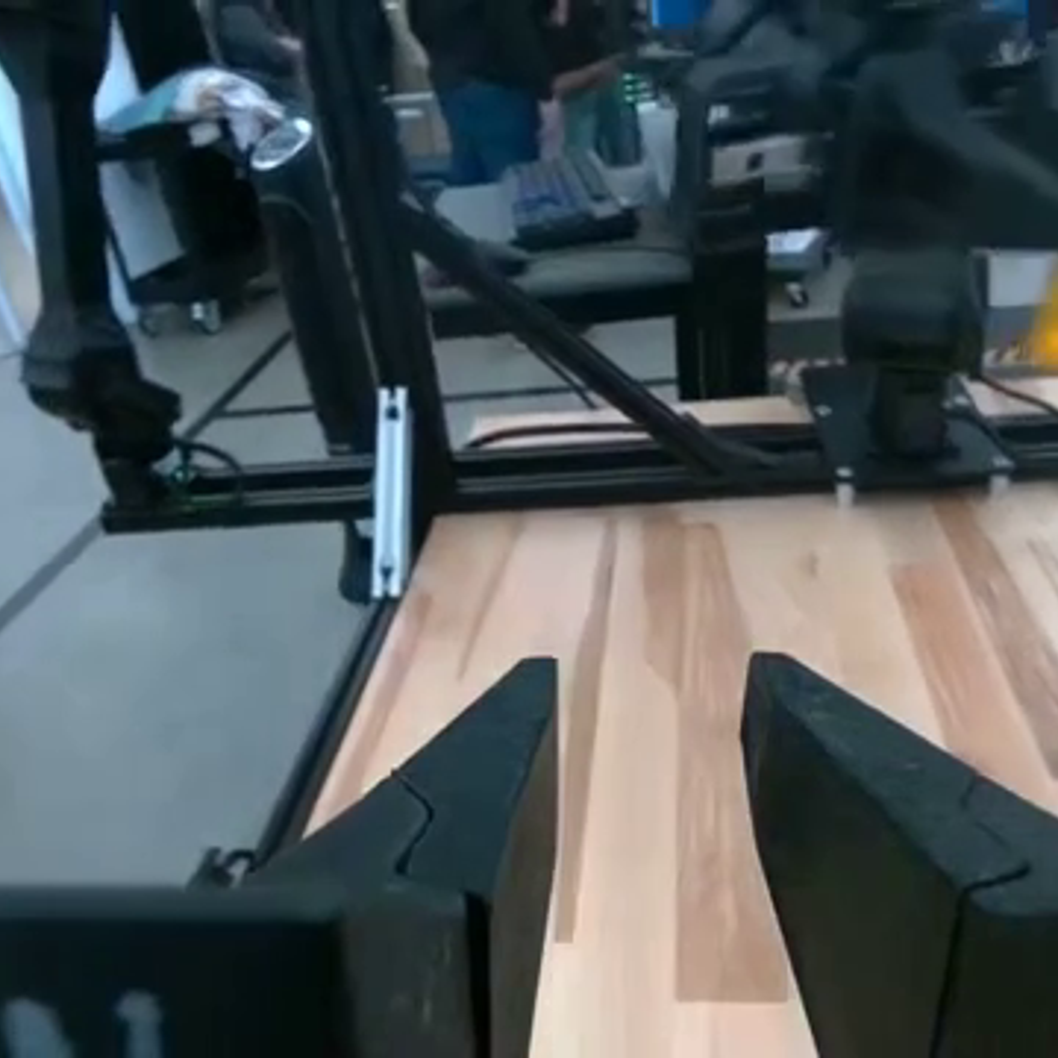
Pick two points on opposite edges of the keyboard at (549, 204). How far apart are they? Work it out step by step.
Physical size ~ 13.5 cm
Opposite edges: (511, 211), (616, 194)
Size in the image = sqrt((616 - 511)**2 + (211 - 194)**2) = 106 px
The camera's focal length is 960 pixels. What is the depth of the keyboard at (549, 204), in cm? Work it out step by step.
Depth = focal length * physical size / size in the image = 960 * 13.5 / 106 = 122.3 cm
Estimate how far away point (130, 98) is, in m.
3.764
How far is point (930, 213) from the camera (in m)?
0.303
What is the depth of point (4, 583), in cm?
245.6
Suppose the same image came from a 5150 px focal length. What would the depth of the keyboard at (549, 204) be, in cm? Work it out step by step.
Depth = focal length * physical size / size in the image = 5150 * 13.5 / 106 = 655.9 cm
